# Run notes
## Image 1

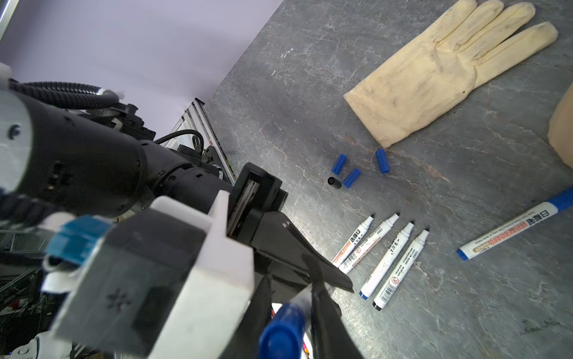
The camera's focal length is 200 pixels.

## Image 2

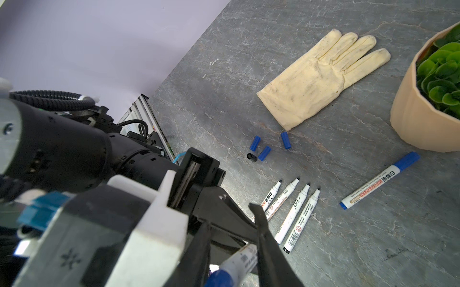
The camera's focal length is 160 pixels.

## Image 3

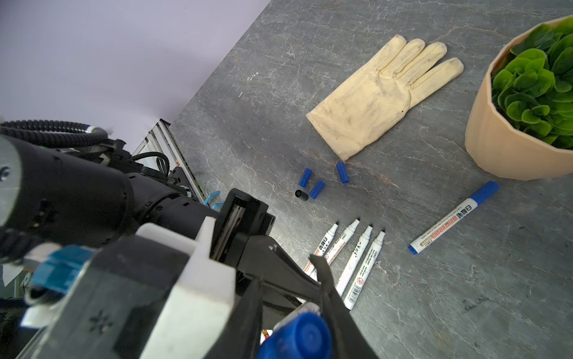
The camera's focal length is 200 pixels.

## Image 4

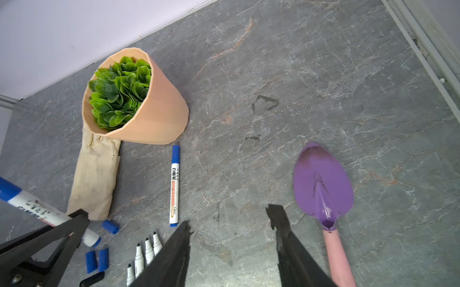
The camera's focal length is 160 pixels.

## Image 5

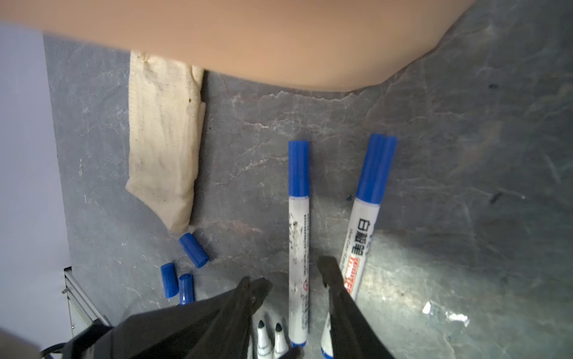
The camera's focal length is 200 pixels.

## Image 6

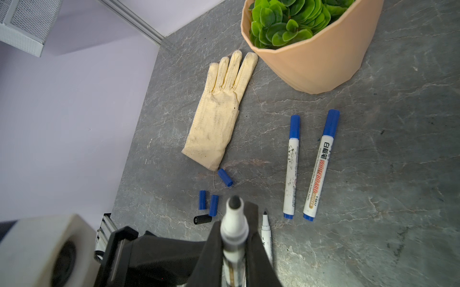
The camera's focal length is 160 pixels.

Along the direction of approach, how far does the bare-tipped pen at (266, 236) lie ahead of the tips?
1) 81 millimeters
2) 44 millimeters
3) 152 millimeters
1)
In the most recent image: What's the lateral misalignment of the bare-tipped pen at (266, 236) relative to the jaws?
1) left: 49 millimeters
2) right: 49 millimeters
2)
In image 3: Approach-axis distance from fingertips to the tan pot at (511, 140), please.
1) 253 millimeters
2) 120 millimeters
2)
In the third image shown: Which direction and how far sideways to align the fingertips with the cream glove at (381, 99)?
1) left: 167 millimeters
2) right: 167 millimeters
2)
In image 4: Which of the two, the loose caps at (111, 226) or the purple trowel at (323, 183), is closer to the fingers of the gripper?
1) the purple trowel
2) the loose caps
1)
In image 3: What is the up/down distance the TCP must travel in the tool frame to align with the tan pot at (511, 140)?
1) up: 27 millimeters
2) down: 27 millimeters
1)
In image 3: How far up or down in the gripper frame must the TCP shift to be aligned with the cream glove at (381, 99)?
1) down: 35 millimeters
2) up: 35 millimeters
2)
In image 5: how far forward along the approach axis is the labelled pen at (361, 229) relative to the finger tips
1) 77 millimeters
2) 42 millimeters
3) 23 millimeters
3)
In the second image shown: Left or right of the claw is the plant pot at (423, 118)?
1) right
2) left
1)
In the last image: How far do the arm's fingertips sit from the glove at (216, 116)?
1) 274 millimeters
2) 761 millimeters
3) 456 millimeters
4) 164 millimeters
1)
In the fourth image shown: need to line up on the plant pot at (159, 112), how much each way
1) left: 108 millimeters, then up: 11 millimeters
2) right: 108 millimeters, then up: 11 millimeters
1)
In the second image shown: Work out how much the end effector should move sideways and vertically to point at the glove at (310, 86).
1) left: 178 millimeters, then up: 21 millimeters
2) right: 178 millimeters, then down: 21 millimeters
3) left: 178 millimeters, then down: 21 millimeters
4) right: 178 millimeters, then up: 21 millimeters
4)
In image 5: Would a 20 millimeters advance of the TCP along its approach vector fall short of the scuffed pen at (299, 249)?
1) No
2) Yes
2)
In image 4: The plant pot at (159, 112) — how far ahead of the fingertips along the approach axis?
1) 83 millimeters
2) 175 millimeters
2)
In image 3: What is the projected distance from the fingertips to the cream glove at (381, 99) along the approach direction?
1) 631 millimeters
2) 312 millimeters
2)
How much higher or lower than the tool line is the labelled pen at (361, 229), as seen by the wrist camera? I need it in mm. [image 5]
Up: 12 millimeters
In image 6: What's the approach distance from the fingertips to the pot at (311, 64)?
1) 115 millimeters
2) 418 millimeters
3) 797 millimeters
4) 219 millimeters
1)
